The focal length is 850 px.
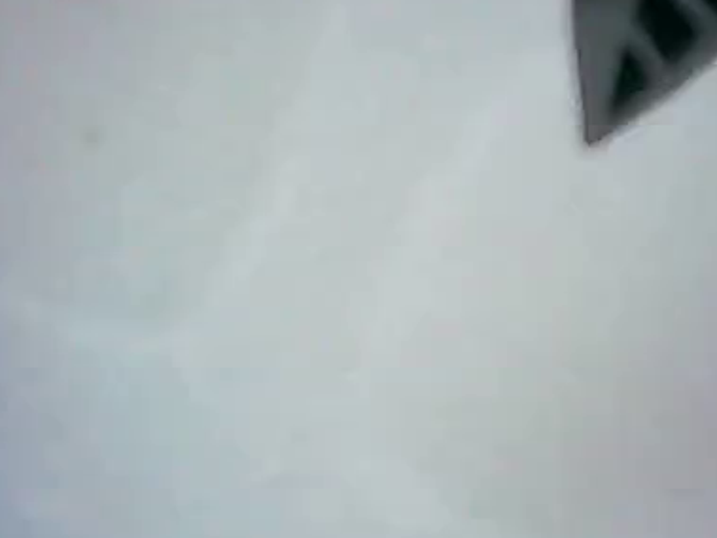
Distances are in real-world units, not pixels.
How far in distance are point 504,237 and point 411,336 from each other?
36 mm

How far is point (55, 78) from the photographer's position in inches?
8.25

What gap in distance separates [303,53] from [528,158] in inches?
2.57

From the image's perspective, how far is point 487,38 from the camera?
23.6 cm

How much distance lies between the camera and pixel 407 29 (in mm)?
232

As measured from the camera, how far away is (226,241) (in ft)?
0.694

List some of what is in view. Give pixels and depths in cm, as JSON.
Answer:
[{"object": "white paper", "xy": [280, 459], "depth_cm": 20.5}]

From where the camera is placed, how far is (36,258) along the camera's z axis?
201mm

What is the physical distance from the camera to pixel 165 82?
0.709 ft

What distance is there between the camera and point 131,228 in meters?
0.207

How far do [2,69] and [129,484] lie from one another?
10.6 cm

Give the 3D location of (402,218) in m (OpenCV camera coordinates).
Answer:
(0.011, -0.013, 0.222)

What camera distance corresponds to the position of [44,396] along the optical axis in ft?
0.641

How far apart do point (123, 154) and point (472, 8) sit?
0.332ft

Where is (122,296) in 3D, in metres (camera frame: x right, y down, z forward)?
(-0.057, 0.007, 0.204)
